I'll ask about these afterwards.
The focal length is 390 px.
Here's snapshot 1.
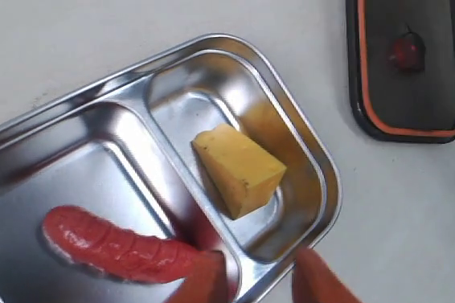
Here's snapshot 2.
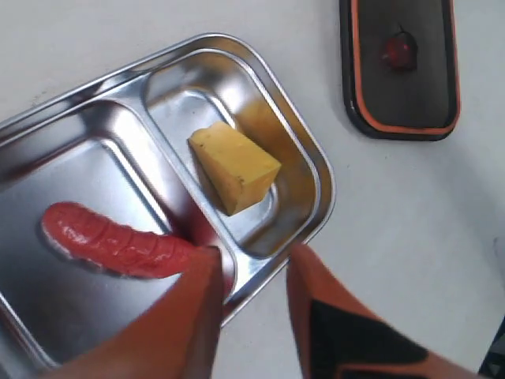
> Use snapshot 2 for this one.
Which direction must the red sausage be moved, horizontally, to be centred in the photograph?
Right.
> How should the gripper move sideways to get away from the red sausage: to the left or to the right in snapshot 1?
Right.
